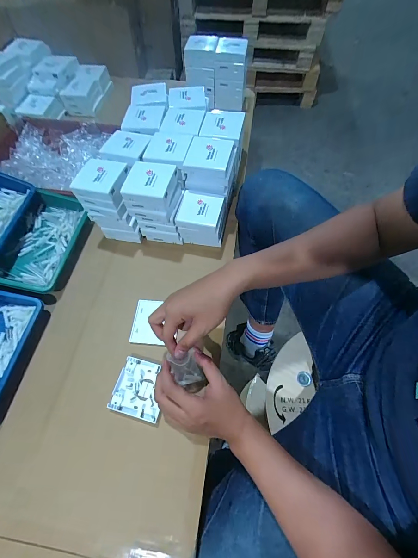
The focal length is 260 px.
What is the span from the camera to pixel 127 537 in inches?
14.30

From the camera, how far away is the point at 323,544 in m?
0.272

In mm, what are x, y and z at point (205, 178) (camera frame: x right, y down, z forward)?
(-7, -202, 528)

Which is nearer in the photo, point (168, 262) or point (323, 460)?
point (323, 460)

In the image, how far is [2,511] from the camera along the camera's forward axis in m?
0.376

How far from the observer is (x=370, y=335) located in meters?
0.408

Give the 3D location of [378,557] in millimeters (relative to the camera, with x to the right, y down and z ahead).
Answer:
(167, 274, 259)

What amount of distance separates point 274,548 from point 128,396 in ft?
0.929

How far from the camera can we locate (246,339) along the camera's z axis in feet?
2.647

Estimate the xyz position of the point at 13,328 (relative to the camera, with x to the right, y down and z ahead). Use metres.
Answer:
(-0.360, 0.092, 0.485)

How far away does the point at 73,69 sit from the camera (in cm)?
74.3

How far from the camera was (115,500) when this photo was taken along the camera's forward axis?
380mm

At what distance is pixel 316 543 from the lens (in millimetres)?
278

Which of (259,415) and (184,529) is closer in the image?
(184,529)

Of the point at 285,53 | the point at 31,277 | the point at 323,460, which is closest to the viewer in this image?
the point at 323,460

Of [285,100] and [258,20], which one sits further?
[285,100]

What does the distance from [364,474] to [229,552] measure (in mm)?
209

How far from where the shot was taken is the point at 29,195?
58.2 centimetres

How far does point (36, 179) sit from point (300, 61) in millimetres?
2172

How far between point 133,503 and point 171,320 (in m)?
0.271

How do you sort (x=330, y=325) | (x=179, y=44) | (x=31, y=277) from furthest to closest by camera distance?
(x=179, y=44), (x=31, y=277), (x=330, y=325)

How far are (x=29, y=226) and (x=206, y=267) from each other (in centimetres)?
40.0

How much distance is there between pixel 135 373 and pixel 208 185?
387mm
